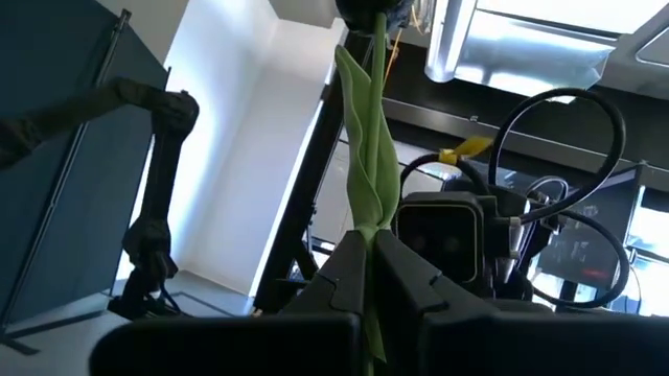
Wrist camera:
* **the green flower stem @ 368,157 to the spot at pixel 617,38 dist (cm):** 265
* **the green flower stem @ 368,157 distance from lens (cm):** 11
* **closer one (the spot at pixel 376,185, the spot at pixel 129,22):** spot at pixel 376,185
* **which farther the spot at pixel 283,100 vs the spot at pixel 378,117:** spot at pixel 283,100
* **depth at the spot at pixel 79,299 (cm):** 219
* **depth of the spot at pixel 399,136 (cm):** 311
